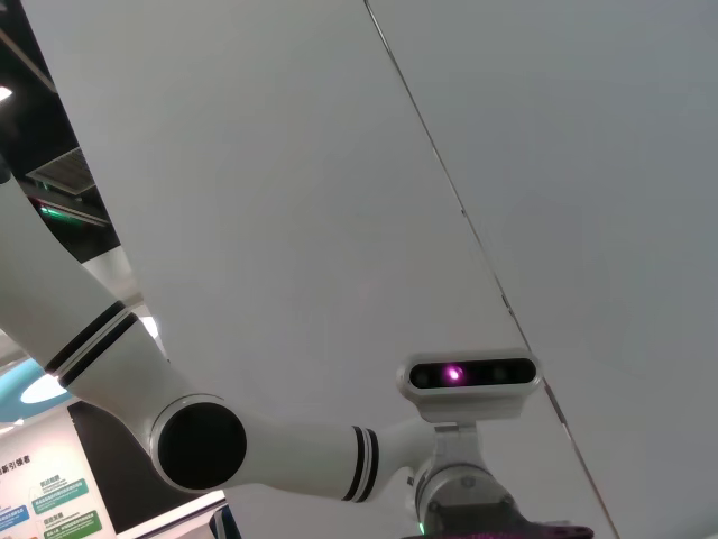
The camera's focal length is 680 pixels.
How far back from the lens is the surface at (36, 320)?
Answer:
Its depth is about 0.372 metres.
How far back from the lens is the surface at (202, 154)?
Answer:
Its depth is about 0.790 metres.
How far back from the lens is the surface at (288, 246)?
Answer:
Its depth is about 0.774 metres.
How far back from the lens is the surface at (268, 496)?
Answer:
Its depth is about 0.761 metres.
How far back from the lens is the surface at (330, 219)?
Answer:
Its depth is about 0.769 metres.
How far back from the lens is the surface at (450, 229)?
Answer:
Its depth is about 0.753 metres.
